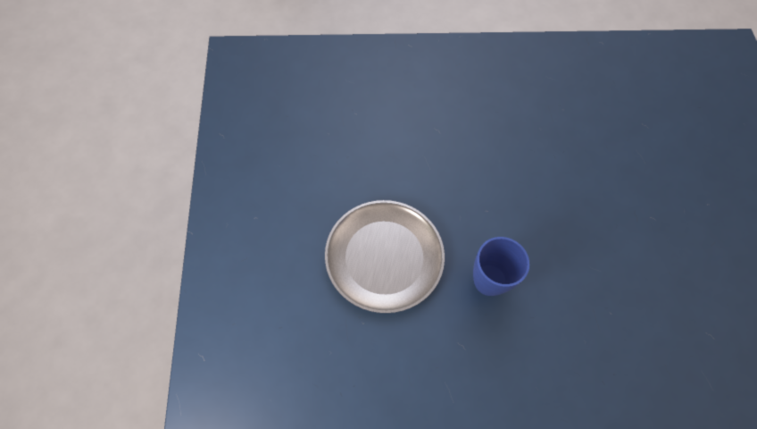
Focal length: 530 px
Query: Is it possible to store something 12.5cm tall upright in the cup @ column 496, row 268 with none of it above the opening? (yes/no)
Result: no
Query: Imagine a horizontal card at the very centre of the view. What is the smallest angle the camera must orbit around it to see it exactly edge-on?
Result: approximately 65 deg
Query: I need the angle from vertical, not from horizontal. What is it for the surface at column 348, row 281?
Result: approximately 74 deg
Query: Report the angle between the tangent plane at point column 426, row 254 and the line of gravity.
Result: approximately 77 deg
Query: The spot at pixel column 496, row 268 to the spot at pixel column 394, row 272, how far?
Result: approximately 16.0cm
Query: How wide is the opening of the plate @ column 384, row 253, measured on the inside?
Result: approximately 17.8cm
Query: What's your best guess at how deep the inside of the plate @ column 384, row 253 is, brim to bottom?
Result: approximately 1.3cm
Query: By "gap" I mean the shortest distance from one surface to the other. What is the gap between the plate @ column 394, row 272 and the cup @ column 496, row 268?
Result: approximately 4.5cm
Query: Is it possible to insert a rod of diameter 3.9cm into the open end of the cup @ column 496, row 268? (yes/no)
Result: yes
